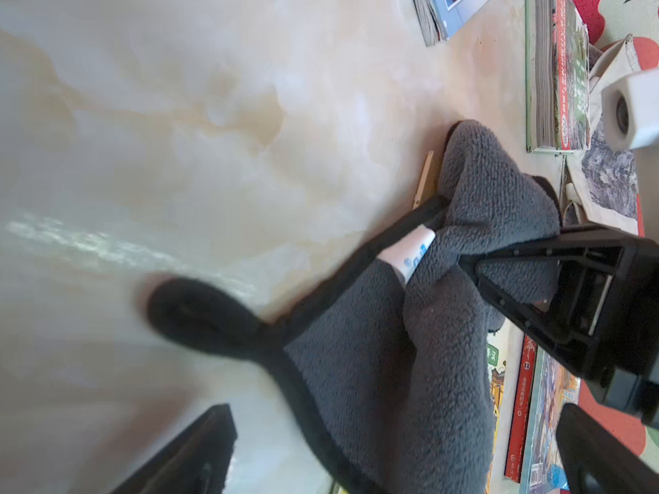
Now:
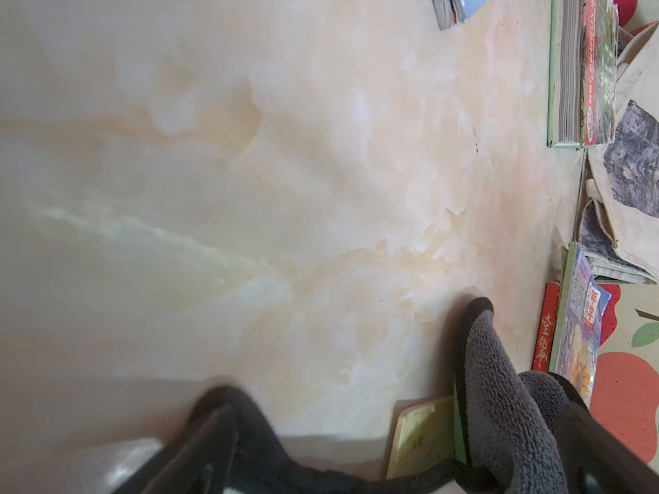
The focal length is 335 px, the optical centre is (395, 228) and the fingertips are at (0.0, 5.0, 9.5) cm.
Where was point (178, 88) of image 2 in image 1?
[224, 90]
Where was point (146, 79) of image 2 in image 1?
[202, 82]
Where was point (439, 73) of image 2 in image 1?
[427, 82]
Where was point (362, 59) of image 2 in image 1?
[362, 70]
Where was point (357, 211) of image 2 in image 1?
[360, 197]
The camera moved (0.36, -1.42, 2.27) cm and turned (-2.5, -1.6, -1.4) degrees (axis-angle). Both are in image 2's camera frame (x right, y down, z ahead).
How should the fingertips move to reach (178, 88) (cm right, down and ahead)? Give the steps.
Same point in image 1: (224, 90)
Lens distortion: small
With the camera's turn undone = (224, 90) rotated by (2.5, 1.6, 1.4) degrees = (236, 71)
Disparity in x = 236 - 178 = 58 px
Pixels from centre = 236 - 395 = -159 px
Depth = (focal length * move right - pixels from centre * move ahead) / disparity = (335 * 0.36 - (-159) * 2.27) / 58 = (120.6 - (-360.93)) / 58 = 481.53 / 58 = 8.3 cm
Right of the camera ≈ -5.4 cm
Down from the camera ≈ -3.3 cm
Offset = (right, down, depth) - fingertips = (-5.4, -3.3, 8.3) - (0.0, 5.0, 9.5) = (-5.4, -8.3, -1.2) cm
Between the fingers? no
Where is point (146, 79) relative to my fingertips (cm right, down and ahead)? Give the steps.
Same point in image 1: (202, 82)
Lens distortion: small
With the camera's turn undone = (202, 82) rotated by (2.5, 1.6, 1.4) degrees = (214, 62)
Disparity in x = 214 - 146 = 68 px
Pixels from centre = 214 - 395 = -181 px
Depth = (focal length * move right - pixels from centre * move ahead) / disparity = (335 * 0.36 - (-181) * 2.27) / 68 = (120.6 - (-410.87)) / 68 = 531.47 / 68 = 7.8 cm
Right of the camera ≈ -5.8 cm
Down from the camera ≈ -3.3 cm
Offset = (right, down, depth) - fingertips = (-5.8, -3.3, 7.8) - (0.0, 5.0, 9.5) = (-5.8, -8.3, -1.7) cm
Between the fingers? no
